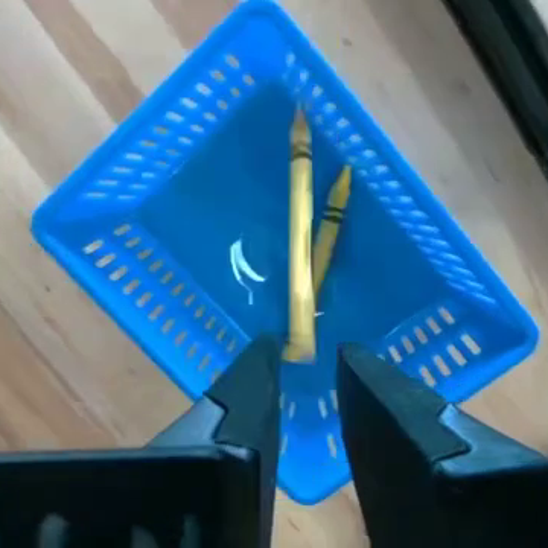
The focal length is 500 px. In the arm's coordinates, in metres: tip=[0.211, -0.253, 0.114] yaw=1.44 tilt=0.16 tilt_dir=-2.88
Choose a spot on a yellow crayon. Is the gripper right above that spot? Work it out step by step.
Yellow crayon: pixel (299, 229)
Going straight down, the gripper lands at: (313, 270)
Offset right in the picture ≈ -0.005 m
Offset up in the picture ≈ 0.017 m
Picture right, in the arm's axes = (cos(yaw), sin(yaw)) = (cos(1.44), sin(1.44)) = (0.130, 0.991)
Picture up, in the arm's axes = (-sin(yaw), cos(yaw)) = (-0.991, 0.130)
Move = offset right × picture right + offset up × picture up = -0.005 × (0.130, 0.991) + 0.017 × (-0.991, 0.130) = (-0.017, -0.003) m
Target = tip + move = (0.211, -0.253) + (-0.017, -0.003) = (0.194, -0.256) m
Length of the move = √((-0.017)² + (-0.003)²) = 0.017 m
Lined up (within 0.02 m)? 0.017 < 0.02, so yes
